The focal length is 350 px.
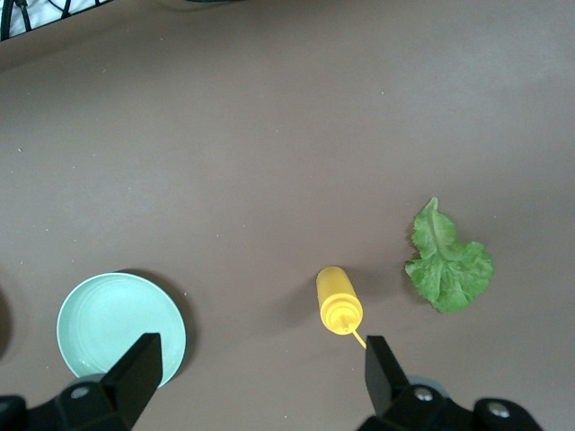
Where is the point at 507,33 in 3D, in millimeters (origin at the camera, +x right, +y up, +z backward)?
(302, 255, -478)

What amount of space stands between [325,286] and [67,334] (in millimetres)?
409

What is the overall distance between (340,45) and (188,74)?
222 mm

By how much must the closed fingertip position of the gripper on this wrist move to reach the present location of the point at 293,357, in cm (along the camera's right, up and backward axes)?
(1.6, -16.1, -38.0)

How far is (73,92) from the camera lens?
1.665ft

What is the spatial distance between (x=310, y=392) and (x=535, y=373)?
0.351 meters

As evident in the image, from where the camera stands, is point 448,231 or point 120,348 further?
point 120,348

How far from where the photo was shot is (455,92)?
0.489 m

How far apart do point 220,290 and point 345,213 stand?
224 millimetres

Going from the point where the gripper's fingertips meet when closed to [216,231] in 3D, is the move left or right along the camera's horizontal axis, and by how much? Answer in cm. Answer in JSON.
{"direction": "left", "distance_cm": 9.9}

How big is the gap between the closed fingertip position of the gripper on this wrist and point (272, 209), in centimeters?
36.1

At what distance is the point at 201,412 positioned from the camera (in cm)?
56.0

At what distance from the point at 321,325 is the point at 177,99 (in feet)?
1.316

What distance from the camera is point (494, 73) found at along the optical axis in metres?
0.485

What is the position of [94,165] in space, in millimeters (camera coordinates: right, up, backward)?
(-293, 77, -519)

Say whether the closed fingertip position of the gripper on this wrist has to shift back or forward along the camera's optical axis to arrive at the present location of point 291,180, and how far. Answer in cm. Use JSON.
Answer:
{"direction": "forward", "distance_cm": 34.8}

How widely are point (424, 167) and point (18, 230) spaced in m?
0.625

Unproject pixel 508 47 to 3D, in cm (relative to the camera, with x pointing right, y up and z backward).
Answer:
(30.4, 23.7, -48.0)

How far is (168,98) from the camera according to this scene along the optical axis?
1.653 ft

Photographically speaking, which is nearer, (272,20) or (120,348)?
(272,20)

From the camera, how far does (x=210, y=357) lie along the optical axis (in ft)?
1.798

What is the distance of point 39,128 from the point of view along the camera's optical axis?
51.5 cm

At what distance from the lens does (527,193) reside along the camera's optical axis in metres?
0.503

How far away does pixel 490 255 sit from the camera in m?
0.515
